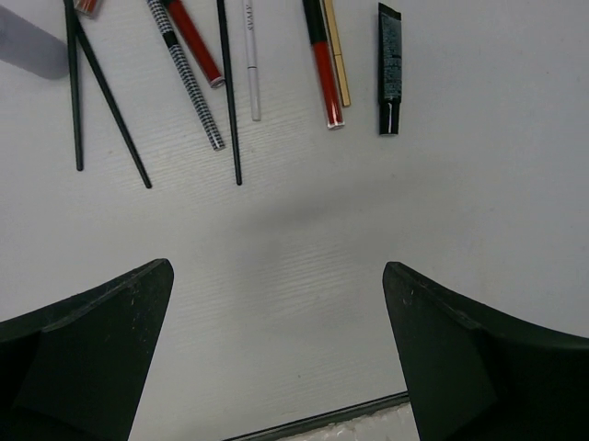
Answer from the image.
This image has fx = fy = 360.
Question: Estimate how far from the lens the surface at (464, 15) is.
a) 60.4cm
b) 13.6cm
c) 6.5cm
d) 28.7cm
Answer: d

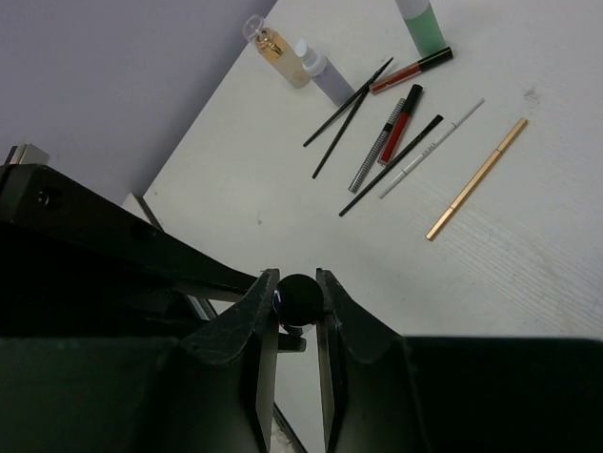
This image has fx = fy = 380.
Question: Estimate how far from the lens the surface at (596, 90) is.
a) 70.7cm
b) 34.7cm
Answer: b

